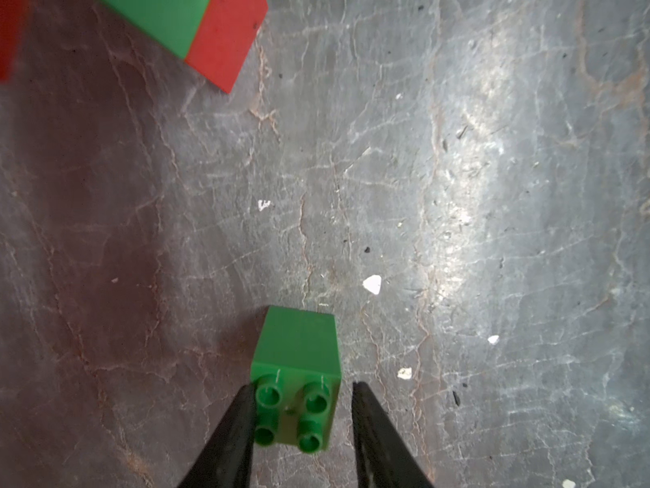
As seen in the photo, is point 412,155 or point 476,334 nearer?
point 412,155

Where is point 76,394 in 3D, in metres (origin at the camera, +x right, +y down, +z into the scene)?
(-0.135, 0.077, 0.139)

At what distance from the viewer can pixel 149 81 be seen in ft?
0.335

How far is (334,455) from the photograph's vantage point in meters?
0.153

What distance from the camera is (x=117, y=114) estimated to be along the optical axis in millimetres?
105

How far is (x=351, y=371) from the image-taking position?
139 millimetres

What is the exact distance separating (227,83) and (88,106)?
6.0 cm

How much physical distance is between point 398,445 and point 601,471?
17.3cm

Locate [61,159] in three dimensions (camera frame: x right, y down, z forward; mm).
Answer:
(-112, -34, 108)

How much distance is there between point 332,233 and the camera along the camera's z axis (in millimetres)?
120

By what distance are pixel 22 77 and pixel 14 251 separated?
7.3 cm

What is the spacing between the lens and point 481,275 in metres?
0.128

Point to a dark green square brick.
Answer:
[298, 358]

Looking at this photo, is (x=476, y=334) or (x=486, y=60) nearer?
(x=486, y=60)

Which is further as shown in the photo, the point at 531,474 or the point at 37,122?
the point at 531,474

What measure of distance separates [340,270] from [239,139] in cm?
6.8

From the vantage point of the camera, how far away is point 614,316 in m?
0.135

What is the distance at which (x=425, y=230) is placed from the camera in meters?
0.122
